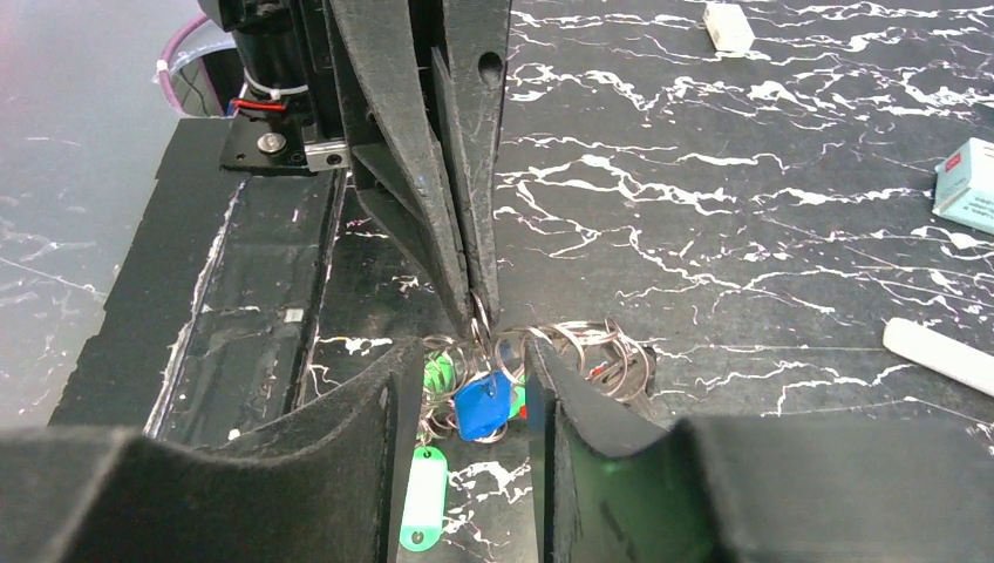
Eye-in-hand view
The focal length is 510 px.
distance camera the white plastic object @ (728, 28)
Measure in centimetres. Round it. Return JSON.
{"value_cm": 47}

